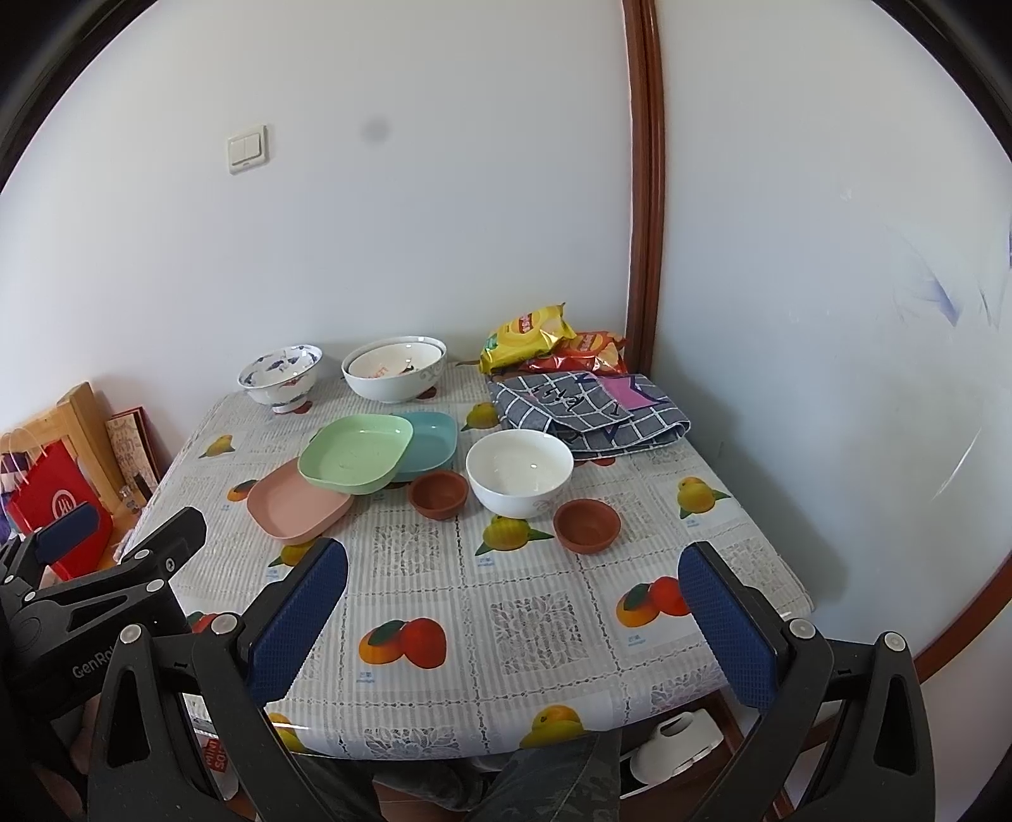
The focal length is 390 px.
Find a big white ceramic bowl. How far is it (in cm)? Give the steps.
Pixel: (518, 469)
Endpoints: (467, 473), (570, 473)
Apparent size = 570 - 467 = 103 px
True size: about 11.7 cm
Distance = focal length * true size / apparent size = 390 * 11.7 / 103 = 44.3 cm
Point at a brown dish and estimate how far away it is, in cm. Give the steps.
Pixel: (588, 526)
Endpoints: (554, 526), (620, 526)
Apparent size = 620 - 554 = 66 px
True size: about 7.1 cm
Distance = focal length * true size / apparent size = 390 * 7.1 / 66 = 42.0 cm
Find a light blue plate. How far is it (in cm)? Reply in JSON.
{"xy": [434, 443], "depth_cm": 56.0}
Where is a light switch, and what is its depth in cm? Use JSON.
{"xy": [247, 149], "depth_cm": 46.5}
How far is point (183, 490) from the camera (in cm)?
45.9
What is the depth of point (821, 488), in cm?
41.7
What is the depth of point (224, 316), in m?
0.644
